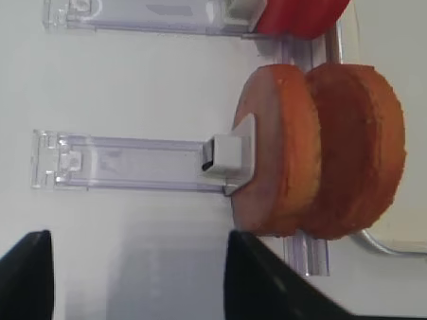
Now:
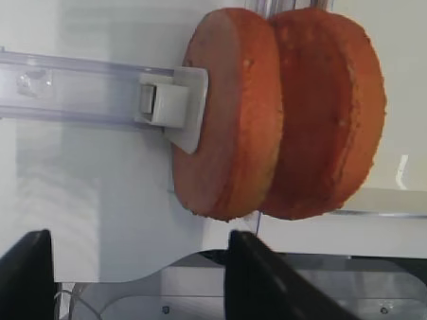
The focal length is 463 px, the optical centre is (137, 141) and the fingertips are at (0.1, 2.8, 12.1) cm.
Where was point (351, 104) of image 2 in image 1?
[372, 104]
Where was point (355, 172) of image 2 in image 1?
[391, 159]
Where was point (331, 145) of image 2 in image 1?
[365, 141]
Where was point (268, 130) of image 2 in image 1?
[309, 134]
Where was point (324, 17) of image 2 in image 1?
[335, 63]
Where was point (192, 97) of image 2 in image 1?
[245, 142]
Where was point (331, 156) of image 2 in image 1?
[368, 150]
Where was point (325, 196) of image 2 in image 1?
[373, 187]
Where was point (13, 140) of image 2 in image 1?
[97, 207]
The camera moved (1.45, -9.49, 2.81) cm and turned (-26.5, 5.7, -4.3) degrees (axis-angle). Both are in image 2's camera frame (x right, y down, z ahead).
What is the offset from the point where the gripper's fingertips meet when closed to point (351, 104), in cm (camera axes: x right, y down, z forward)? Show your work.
Same point in image 1: (372, 104)
Lens distortion: small
Corrected for the turn = (372, 104) rotated by (26.5, -5.7, 4.3) degrees = (357, -110)
Disparity in y = -110 - 104 = -214 px
Pixels from centre = -110 - 141 = -251 px
Depth = (focal length * move down - pixels from centre * move ahead) / disparity = (463 * (-9.49) - (-251) * 2.81) / (-214) = (-4393.87 - (-705.31)) / (-214) = -3688.56 / (-214) = 17.2 cm
Right of the camera = (x - centre x) * depth / focal length = (351 - 137) * 17.2 / 463 = 7.9 cm
Down from the camera = (y - centre y) * depth / focal length = (104 - 141) * 17.2 / 463 = -1.4 cm
From the fingertips = (right, down, depth) - fingertips = (7.9, -1.4, 17.2) - (0.1, 2.8, 12.1) = (7.8, -4.2, 5.1) cm
Would closing now pinch that exact spot? no
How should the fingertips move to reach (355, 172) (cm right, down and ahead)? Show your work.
Same point in image 1: (391, 159)
Lens distortion: small
Corrected for the turn = (391, 159) rotated by (26.5, -5.7, 4.3) degrees = (358, -44)
Disparity in y = -44 - 172 = -216 px
Pixels from centre = -44 - 141 = -185 px
Depth = (focal length * move down - pixels from centre * move ahead) / disparity = (463 * (-9.49) - (-185) * 2.81) / (-216) = (-4393.87 - (-519.85)) / (-216) = -3874.02 / (-216) = 17.9 cm
Right of the camera = (x - centre x) * depth / focal length = (355 - 137) * 17.9 / 463 = 8.4 cm
Down from the camera = (y - centre y) * depth / focal length = (172 - 141) * 17.9 / 463 = 1.2 cm
From the fingertips = (right, down, depth) - fingertips = (8.4, 1.2, 17.9) - (0.1, 2.8, 12.1) = (8.3, -1.6, 5.8) cm
Would closing now pinch that exact spot? no
